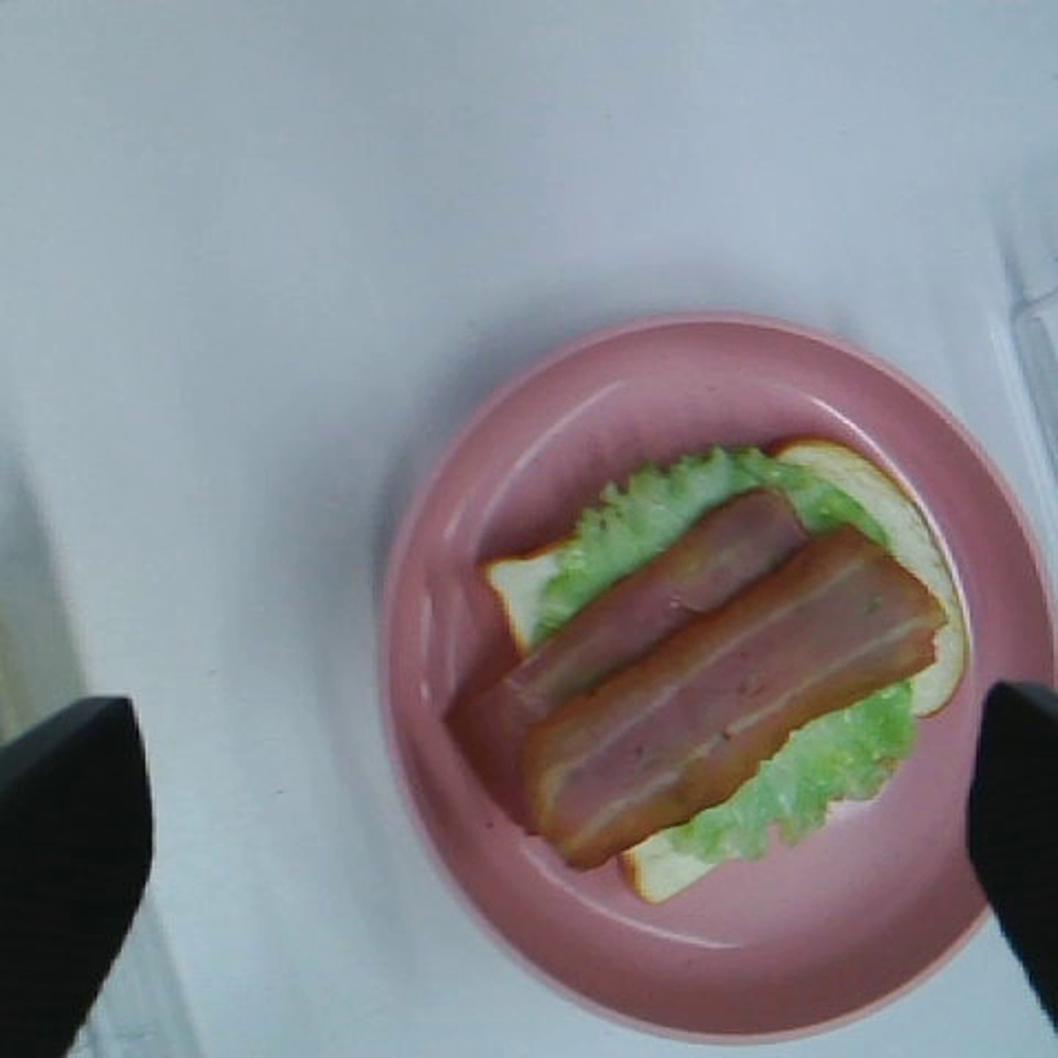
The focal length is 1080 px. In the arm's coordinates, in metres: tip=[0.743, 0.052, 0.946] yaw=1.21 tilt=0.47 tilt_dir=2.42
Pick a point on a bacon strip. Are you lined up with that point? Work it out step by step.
Bacon strip: at (660, 743)
Going straight down, the gripper lands at: (424, 635)
Gap right in the picture ≈ 0.064 m
Gap up in the picture ≈ -0.027 m
Picture right, in the arm's axes = (cos(yaw), sin(yaw)) = (cos(1.21), sin(1.21)) = (0.353, 0.936)
Picture up, in the arm's axes = (-sin(yaw), cos(yaw)) = (-0.936, 0.353)
Move = gap right * picture right + gap up * picture up = 0.064 * (0.353, 0.936) + (-0.027) * (-0.936, 0.353) = (0.048, 0.050) m
Goal = tip + move = (0.743, 0.052) + (0.048, 0.050) = (0.791, 0.102) m
Length of the move = sqrt(0.048^2 + 0.050^2) = 0.069 m
Lined up (within 0.02 m)? 0.069 >= 0.02, so no
